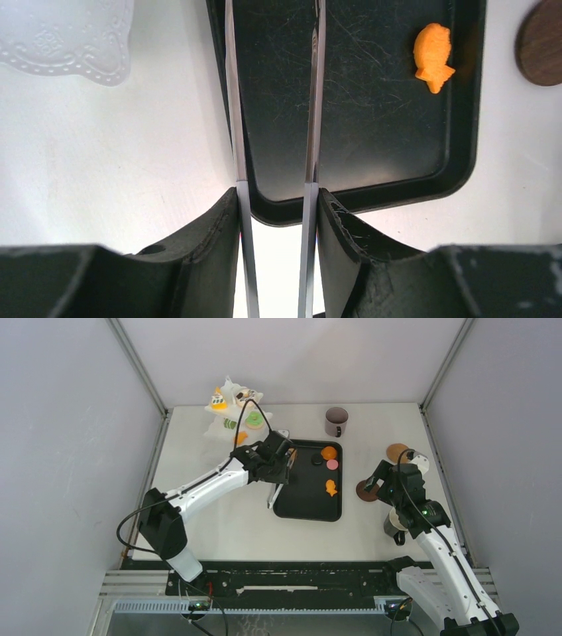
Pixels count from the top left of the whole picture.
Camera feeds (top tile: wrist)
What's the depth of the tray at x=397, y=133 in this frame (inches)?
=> It's roughly 11.7 in from the lens.
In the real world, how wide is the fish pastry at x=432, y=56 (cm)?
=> Maybe 3.2 cm.
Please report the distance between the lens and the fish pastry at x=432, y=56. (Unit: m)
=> The depth is 0.262 m.
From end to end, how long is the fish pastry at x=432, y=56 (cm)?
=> Probably 6.6 cm.
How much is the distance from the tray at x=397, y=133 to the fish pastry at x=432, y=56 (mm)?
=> About 78 mm apart.
